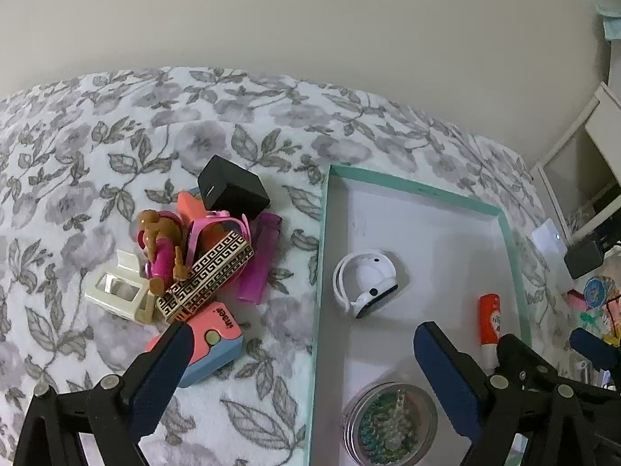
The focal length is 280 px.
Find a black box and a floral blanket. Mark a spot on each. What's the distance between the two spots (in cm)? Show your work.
Black box: pixel (227, 186), depth ≈ 19.6 cm
Floral blanket: pixel (85, 174), depth ≈ 23.9 cm
Offset across the image ≈ 20.0 cm
Depth offset = 23.9 - 19.6 = 4.3 cm
Distance = sqrt(offset across the image^2 + depth offset^2) = sqrt(20.0^2 + 4.3^2) = 20.5 cm
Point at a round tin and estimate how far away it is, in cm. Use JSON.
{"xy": [391, 421], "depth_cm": 15.9}
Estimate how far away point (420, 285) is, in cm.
24.1
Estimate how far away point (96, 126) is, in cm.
27.4
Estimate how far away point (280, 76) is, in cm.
37.0
